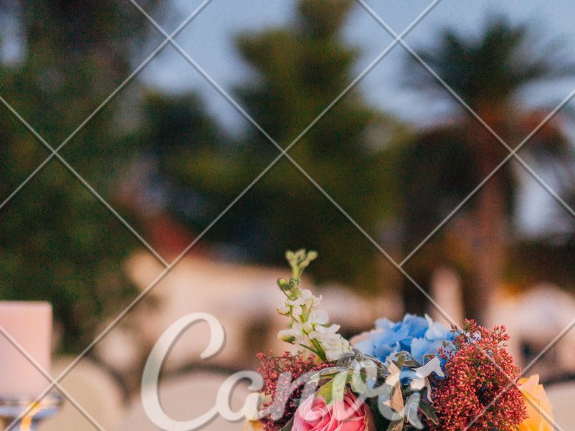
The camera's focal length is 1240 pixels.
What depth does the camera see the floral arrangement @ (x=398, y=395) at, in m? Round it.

It's about 0.91 m away.

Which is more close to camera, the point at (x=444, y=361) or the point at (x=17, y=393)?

The nearer one is the point at (x=444, y=361).

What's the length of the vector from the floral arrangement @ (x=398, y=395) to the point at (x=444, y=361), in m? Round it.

Somewhere around 0.05 m.

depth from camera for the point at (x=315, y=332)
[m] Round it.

Around 0.95 m.

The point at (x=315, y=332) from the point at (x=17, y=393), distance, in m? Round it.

That's roughly 0.49 m.

